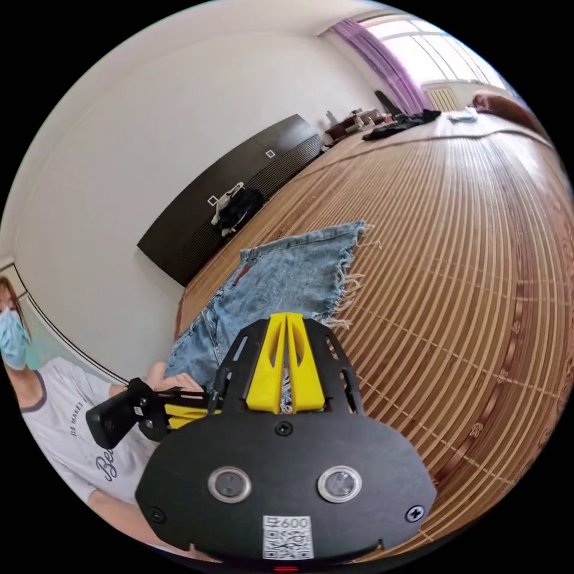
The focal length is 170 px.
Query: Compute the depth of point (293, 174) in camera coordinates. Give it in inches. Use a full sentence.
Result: From the lens, point (293, 174) is about 61.0 inches away.
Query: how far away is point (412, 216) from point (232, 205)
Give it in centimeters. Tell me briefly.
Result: Straight-line distance, point (232, 205) to point (412, 216): 108.6 centimeters.
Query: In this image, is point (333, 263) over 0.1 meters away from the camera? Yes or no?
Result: Yes.
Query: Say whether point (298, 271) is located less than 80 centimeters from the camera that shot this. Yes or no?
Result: Yes.
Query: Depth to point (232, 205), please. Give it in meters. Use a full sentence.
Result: In camera coordinates, point (232, 205) has a depth of 1.007 meters.
